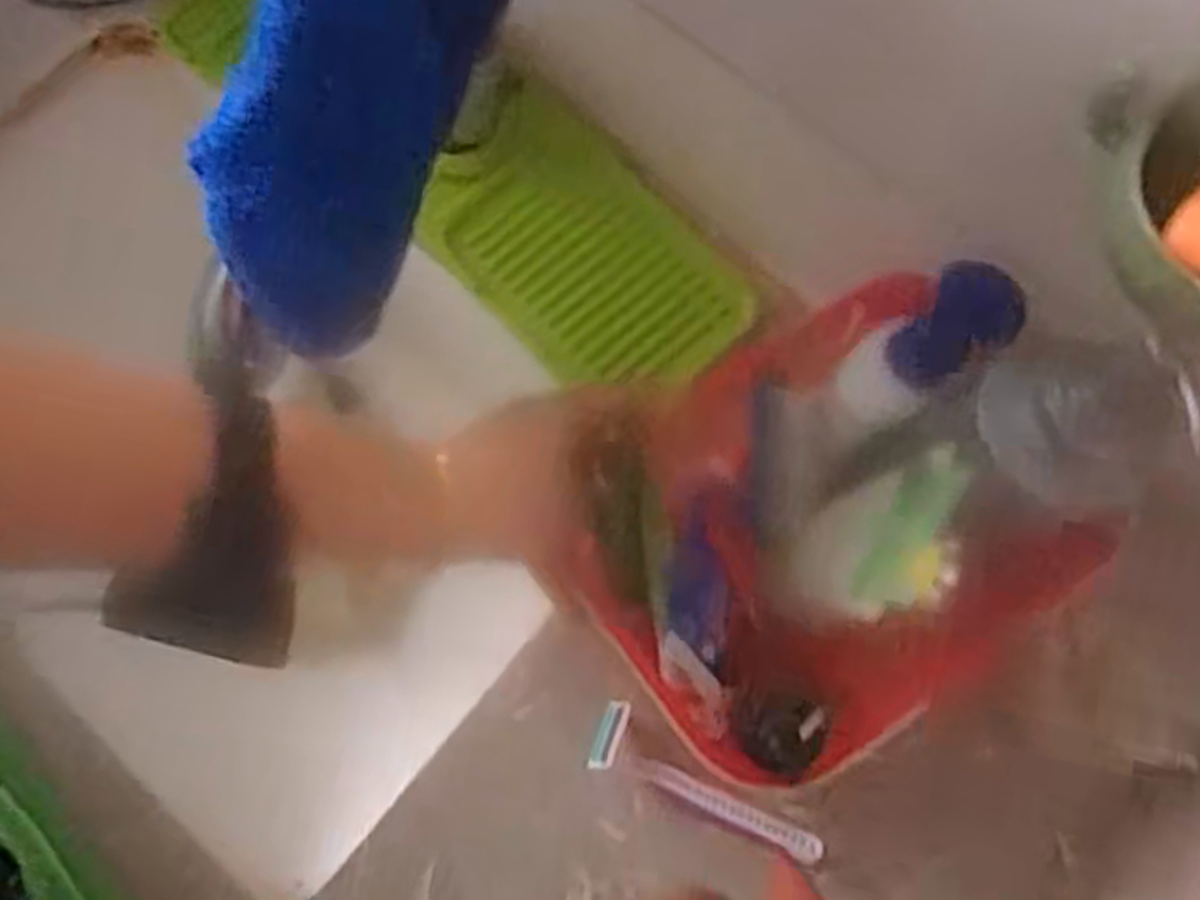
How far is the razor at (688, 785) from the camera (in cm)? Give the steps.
Opposite edges: (592, 735), (824, 843)
Real size parallel to the image plane ≈ 12.3 cm
Size in pixels = √((824 - 592)² + (843 - 735)²) = 256 px
Focal length ≈ 1130 px
Distance from the camera = focal length × real size / size in pixels = 1130 × 12.3 / 256 = 54.3 cm
